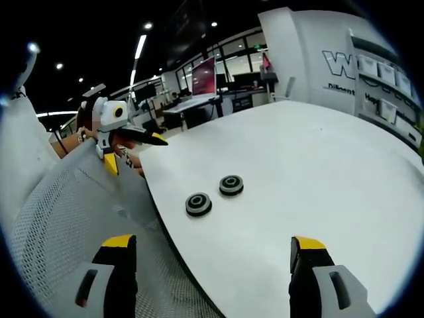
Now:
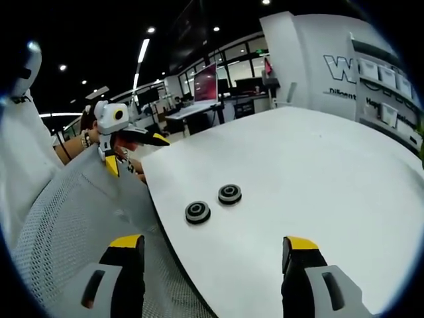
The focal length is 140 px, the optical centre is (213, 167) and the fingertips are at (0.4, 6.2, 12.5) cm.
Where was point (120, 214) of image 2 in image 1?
[118, 209]
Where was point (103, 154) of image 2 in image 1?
[101, 152]
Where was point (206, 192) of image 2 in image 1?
[206, 184]
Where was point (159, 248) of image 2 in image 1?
[158, 244]
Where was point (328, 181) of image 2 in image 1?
[330, 174]
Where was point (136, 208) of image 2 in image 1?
[134, 203]
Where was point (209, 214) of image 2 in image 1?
[210, 206]
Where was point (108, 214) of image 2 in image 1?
[105, 209]
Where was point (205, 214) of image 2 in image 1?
[206, 206]
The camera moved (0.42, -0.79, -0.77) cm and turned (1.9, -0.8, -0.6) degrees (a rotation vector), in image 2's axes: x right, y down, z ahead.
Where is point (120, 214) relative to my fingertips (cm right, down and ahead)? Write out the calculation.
Match in image 1: (118, 209)
Lens distortion: too large to triangulate
Depth ≈ 19.8 cm
Right of the camera ≈ -16.6 cm
Down from the camera ≈ 8.3 cm
From the fingertips = (right, down, depth) - fingertips = (-16.6, 8.3, 19.8) - (0.4, 6.2, 12.5) = (-17.0, 2.1, 7.3) cm
If I closed now, would that point be between the fingertips? no
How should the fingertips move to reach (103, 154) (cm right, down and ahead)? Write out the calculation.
Match in image 1: (101, 152)
Lens distortion: too large to triangulate
Depth ≈ 22.4 cm
Right of the camera ≈ -22.8 cm
Down from the camera ≈ -2.6 cm
From the fingertips = (right, down, depth) - fingertips = (-22.8, -2.6, 22.4) - (0.4, 6.2, 12.5) = (-23.2, -8.8, 9.9) cm
If I closed now, would that point be between the fingertips? no
